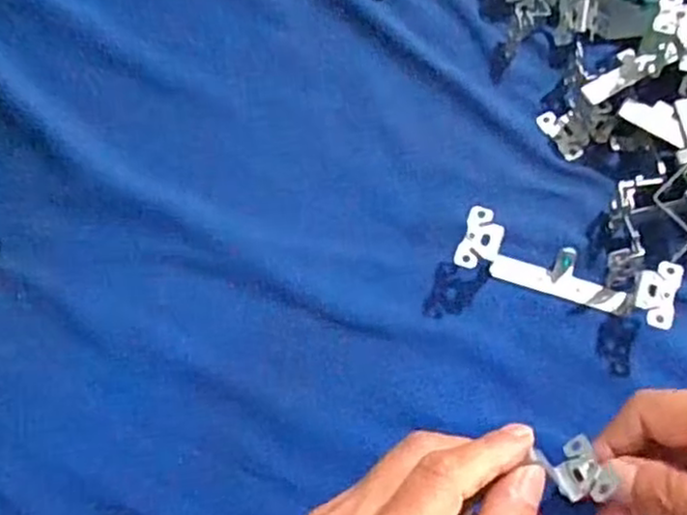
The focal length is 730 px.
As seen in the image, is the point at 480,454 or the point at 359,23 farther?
the point at 359,23

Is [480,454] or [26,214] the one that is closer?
[480,454]

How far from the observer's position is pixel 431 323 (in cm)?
37.0

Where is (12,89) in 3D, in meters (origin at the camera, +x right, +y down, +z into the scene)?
(-0.197, -0.101, 0.457)

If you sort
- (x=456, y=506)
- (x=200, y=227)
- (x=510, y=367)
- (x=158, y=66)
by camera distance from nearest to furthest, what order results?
(x=456, y=506) < (x=510, y=367) < (x=200, y=227) < (x=158, y=66)

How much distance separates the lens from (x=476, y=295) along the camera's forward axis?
373 mm

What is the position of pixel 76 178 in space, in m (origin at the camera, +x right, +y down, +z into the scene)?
(-0.150, -0.045, 0.431)

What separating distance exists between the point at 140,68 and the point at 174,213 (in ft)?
0.340

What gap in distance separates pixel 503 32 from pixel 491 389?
0.714 feet

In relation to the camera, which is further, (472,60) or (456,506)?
(472,60)

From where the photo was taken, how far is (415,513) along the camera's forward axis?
0.249 meters

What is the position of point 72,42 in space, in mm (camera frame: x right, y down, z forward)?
(-167, -134, 470)

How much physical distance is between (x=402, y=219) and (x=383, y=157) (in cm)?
4.1

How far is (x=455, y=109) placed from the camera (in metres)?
0.413

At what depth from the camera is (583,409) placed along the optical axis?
1.115 ft

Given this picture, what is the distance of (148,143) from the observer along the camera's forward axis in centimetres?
43.6

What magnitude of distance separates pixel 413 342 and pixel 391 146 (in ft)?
0.381

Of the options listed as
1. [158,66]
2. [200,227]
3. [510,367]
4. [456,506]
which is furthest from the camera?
[158,66]

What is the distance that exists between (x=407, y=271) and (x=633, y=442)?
0.143 m

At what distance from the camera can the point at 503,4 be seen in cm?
43.9

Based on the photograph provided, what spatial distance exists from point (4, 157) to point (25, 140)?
15 millimetres

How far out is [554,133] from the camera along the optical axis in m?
0.402

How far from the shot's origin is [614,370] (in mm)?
346
